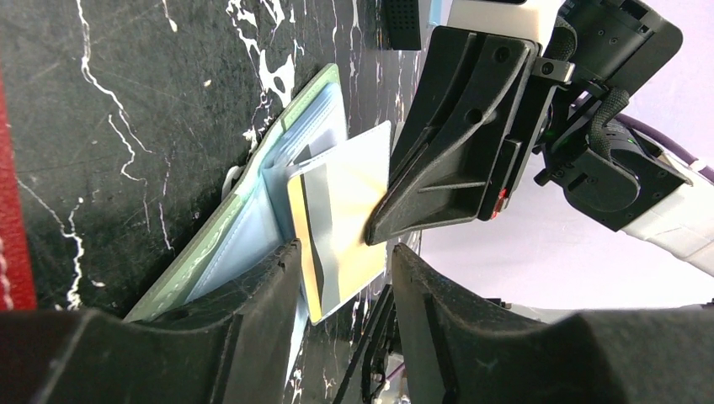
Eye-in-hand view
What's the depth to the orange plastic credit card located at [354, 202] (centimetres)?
16.3cm
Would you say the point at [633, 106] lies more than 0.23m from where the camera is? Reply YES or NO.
YES
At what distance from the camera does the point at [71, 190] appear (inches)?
2.8in
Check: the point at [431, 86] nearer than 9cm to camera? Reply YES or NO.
NO
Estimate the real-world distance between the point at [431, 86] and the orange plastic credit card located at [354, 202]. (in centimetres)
8.5cm
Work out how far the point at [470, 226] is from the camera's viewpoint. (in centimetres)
69.6cm
